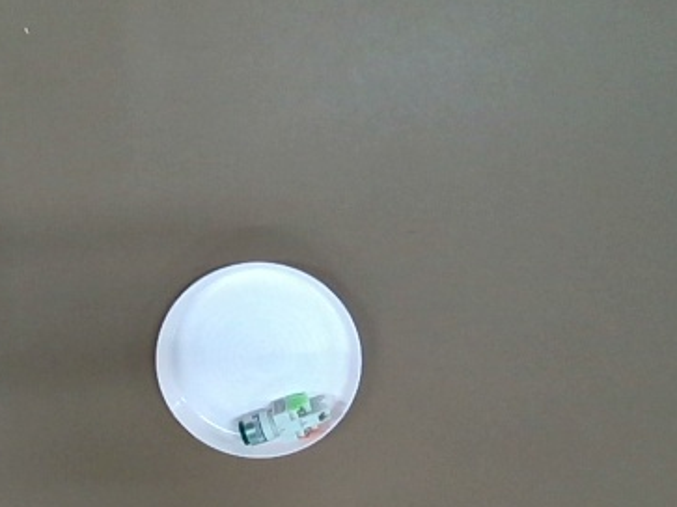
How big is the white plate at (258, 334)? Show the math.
True size: about 18.3 cm
Opposite edges: (157, 360), (360, 360)
Size in the image = 360 - 157 = 203 px
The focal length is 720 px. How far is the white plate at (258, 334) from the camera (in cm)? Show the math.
Distance from the camera = focal length * true size / size in the image = 720 * 18.3 / 203 = 64.9 cm
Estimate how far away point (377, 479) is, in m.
0.693
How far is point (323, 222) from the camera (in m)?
0.630
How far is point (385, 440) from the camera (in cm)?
68.2
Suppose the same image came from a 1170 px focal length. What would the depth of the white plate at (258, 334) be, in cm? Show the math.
Distance from the camera = focal length * true size / size in the image = 1170 * 18.3 / 203 = 105.5 cm
